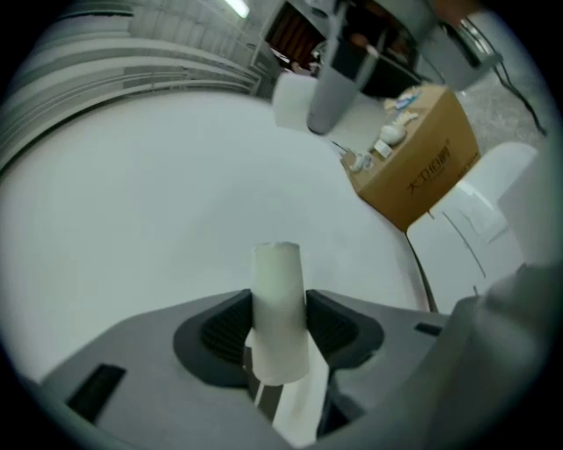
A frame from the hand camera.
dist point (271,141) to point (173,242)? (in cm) The distance is about 57.6 cm.
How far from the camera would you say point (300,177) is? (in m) It's roughly 0.455 m from the lens.
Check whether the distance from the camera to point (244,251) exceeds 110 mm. Yes.
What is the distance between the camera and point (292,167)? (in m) About 0.477 m from the camera.
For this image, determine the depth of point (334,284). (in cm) Point (334,284) sits about 26.2 cm away.
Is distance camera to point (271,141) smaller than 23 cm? No.
